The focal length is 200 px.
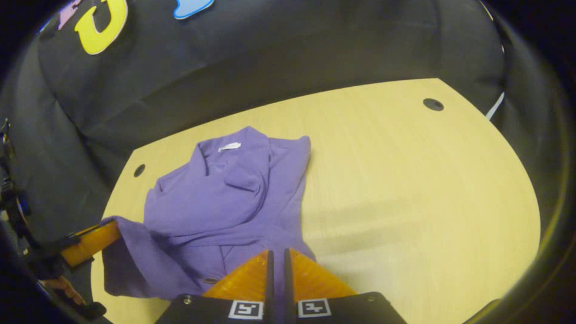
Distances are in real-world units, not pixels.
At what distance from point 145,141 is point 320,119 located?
673 mm

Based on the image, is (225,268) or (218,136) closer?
(225,268)

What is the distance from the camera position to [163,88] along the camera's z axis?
0.445 meters

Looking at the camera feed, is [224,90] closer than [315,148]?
No

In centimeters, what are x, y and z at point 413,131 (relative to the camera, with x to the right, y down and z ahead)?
(25.6, -7.1, 32.9)

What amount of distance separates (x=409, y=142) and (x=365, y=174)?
12.4 centimetres

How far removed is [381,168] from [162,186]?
0.485 meters

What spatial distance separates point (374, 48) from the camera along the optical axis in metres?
0.389

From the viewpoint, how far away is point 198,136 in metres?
0.525

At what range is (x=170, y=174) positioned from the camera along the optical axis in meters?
0.425

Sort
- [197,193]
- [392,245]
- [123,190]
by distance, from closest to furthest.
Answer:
[392,245]
[197,193]
[123,190]

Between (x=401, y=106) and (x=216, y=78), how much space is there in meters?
0.473

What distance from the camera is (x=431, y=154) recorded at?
0.921 feet

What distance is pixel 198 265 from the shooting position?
229 millimetres

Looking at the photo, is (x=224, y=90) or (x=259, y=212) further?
(x=224, y=90)

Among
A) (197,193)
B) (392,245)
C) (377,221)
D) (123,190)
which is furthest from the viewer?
(123,190)

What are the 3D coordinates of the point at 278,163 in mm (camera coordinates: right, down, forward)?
(-15, 2, 318)

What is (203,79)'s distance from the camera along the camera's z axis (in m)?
0.439

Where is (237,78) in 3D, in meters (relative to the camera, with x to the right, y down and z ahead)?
(-0.128, -0.248, 0.452)

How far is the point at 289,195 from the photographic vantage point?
0.275 meters

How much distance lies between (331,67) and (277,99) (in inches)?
7.16

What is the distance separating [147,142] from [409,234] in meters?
0.864

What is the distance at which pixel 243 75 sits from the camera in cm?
44.5
